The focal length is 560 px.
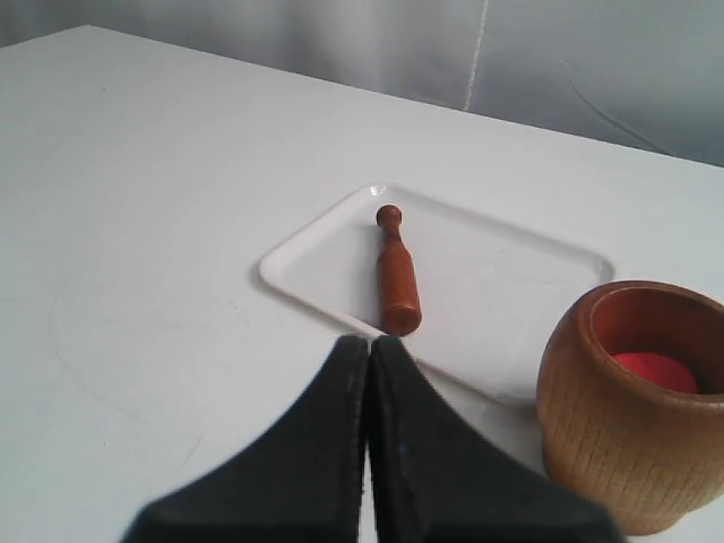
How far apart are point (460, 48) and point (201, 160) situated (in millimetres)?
410

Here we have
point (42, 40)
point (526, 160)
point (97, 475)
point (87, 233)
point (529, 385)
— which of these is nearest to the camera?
point (97, 475)

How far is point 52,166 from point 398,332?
484 millimetres

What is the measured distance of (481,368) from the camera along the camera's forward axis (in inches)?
15.85

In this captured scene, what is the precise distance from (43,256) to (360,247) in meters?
0.29

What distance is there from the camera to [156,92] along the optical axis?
0.86 meters

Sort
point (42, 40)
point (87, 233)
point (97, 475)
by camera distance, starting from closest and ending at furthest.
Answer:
point (97, 475) → point (87, 233) → point (42, 40)

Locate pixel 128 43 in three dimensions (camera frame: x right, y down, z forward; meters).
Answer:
(-0.440, -0.386, 1.062)

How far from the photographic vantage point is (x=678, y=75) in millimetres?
691

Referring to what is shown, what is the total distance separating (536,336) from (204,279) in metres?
0.28

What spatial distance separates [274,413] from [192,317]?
12.0 cm

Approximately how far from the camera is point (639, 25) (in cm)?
68.7

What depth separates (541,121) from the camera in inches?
31.95

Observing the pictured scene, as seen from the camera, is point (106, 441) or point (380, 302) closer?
point (106, 441)

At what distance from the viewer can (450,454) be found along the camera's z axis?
0.07 metres

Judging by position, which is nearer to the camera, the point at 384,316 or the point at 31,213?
the point at 384,316

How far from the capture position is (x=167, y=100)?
0.83m

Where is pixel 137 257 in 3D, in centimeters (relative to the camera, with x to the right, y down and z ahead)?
(-20.5, 0.9, 51.2)

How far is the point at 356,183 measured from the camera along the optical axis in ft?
2.05

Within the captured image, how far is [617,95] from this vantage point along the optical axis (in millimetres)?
741

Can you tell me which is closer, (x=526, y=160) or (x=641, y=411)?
(x=641, y=411)

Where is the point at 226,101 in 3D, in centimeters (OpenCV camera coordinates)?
(-19.9, -21.6, 82.6)

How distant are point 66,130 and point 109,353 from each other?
1.486ft
